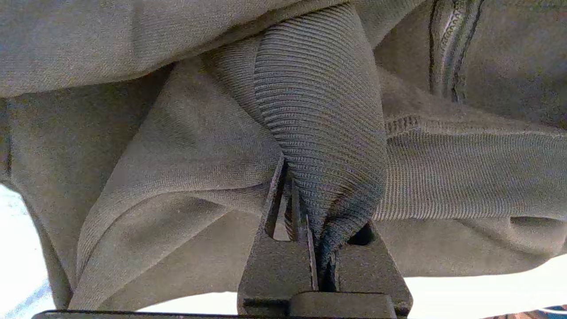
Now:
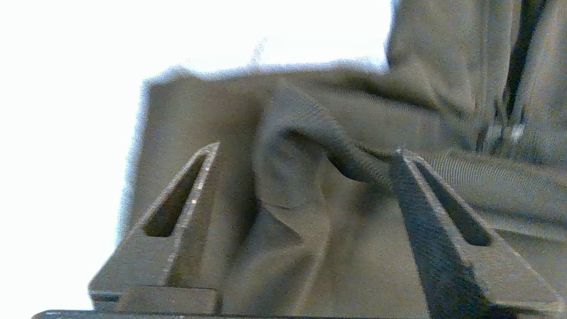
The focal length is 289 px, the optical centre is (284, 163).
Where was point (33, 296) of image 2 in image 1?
out of view
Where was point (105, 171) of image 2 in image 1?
out of view
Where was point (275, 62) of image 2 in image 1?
out of view
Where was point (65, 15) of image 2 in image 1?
out of view
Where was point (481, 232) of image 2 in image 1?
on the gripper
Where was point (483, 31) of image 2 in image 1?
out of view
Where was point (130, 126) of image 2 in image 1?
out of view
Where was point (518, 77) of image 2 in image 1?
out of view
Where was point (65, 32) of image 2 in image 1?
out of view
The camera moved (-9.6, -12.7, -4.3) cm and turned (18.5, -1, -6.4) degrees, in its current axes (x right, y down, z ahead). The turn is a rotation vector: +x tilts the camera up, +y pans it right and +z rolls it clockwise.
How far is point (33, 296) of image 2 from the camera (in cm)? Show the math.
In image 1: out of view, so can't triangulate
Depth by eye ≈ 18.6 cm
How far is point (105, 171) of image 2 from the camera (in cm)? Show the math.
In image 1: out of view, so can't triangulate
Depth by eye ≈ 20.5 cm
